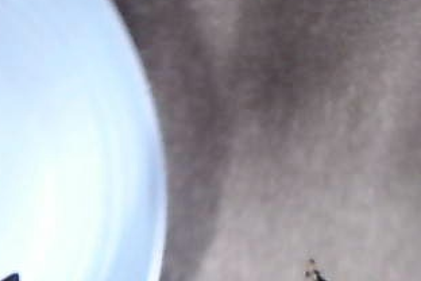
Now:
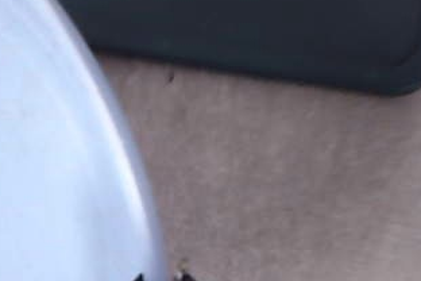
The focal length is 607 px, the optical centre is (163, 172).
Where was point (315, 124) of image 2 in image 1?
[325, 45]
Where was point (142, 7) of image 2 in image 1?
out of view
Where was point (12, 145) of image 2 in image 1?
out of view
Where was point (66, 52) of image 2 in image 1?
moved
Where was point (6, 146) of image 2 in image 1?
out of view
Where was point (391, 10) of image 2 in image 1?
out of view
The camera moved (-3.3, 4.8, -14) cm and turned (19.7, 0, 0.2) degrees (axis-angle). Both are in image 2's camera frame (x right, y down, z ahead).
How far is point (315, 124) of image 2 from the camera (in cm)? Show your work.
Match in image 1: (325, 45)
Lens distortion: small
Corrected for the turn = (325, 45) rotated by (-19.7, 0, -0.2) degrees = (323, 255)
Disparity in y = 255 − 124 = 131 px
Pixels from centre = 255 − 172 = 83 px
Depth = (focal length × move down − pixels from centre × move ahead) ÷ disparity = (607 × 4.8 − 83 × (-14)) ÷ 131 = (2913.6 − (-1162)) ÷ 131 = 4075.6 ÷ 131 = 31.1 cm
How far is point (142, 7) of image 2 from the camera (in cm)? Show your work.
Match in image 1: out of view, so can't triangulate
Depth ≈ 34.4 cm
